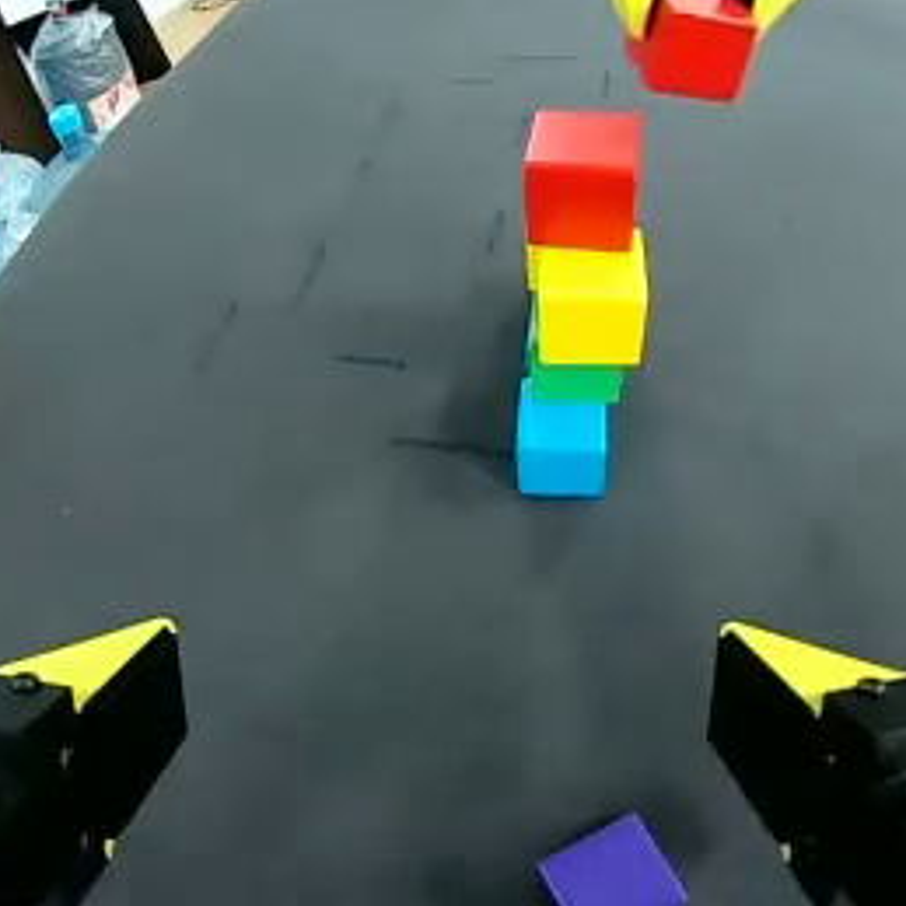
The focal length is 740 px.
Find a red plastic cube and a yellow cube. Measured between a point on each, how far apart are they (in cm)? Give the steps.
Red plastic cube: pixel (701, 36), depth ≈ 19.6 cm
Yellow cube: pixel (592, 295), depth ≈ 20.2 cm
Gap in the image plane ≈ 8.7 cm
Depth gap = 20.2 - 19.6 = 0.6 cm
Distance = √(gap in the image plane² + depth gap²) = √(8.7² + 0.6²) = 8.7 cm
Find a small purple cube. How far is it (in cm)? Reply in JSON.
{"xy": [613, 883], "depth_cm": 15.3}
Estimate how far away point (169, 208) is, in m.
0.41
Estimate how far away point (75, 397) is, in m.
0.32
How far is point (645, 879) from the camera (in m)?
0.15
